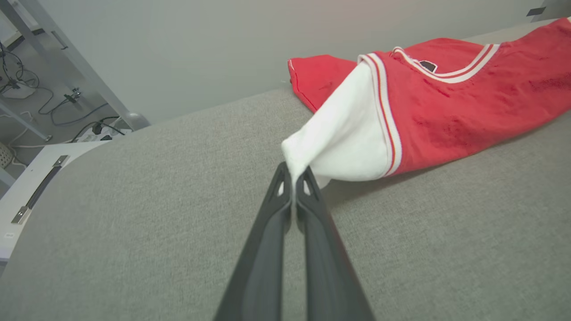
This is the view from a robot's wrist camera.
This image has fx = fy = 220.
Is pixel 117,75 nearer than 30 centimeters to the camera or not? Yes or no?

No

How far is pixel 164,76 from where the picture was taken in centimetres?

Approx. 48.9 centimeters

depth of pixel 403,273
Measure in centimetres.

Approx. 15.9 centimeters

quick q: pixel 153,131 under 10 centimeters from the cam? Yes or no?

No

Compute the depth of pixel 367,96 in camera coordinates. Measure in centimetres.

Approx. 16.0 centimeters

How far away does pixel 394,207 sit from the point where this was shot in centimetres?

Approx. 18.8 centimeters

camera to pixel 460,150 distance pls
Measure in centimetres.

Approx. 20.9 centimeters

